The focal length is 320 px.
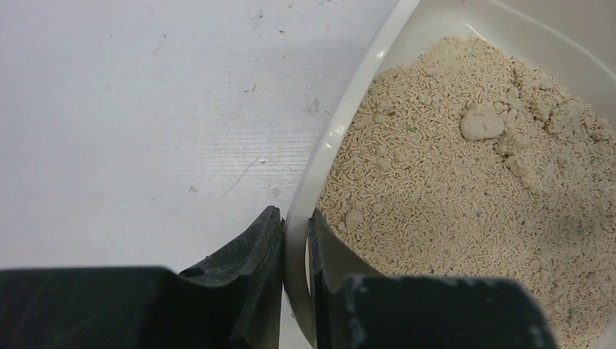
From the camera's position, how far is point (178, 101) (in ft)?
1.003

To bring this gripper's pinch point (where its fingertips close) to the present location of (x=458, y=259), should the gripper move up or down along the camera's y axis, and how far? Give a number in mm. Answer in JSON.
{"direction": "down", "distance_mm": 45}

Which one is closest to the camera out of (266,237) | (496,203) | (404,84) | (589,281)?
(266,237)

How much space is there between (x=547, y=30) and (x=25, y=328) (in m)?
0.322

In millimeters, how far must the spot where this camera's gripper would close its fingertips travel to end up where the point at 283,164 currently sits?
158

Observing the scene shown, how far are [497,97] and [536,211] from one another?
0.327 feet

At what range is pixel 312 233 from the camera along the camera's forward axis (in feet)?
0.359

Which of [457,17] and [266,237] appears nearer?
[266,237]

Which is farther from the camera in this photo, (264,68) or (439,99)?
(264,68)

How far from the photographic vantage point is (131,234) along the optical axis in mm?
297

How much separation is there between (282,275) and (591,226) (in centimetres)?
29.6

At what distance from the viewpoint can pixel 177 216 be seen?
0.299m

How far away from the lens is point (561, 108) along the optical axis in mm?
250

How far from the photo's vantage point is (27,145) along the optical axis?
0.301m

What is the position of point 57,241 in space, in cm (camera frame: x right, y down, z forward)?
(-23.7, 6.0, 29.6)

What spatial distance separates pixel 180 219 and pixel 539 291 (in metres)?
0.327

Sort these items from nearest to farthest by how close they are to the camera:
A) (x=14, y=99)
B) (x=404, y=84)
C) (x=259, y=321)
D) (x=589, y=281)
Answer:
(x=259, y=321) → (x=404, y=84) → (x=589, y=281) → (x=14, y=99)

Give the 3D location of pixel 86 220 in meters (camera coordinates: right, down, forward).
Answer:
(-0.211, 0.040, 0.297)

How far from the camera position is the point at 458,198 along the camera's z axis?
0.238 m

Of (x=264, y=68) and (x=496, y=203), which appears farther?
(x=264, y=68)

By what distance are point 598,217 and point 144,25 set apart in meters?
0.458

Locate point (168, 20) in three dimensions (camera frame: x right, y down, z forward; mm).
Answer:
(-138, -157, 311)

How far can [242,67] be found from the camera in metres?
0.308

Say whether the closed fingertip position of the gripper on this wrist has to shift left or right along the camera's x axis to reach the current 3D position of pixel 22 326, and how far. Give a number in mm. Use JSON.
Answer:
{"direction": "left", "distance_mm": 23}

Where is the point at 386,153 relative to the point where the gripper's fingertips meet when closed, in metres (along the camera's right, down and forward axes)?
(0.062, -0.035, 0.072)

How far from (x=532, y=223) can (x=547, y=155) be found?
0.057m

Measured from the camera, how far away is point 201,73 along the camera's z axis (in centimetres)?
30.8
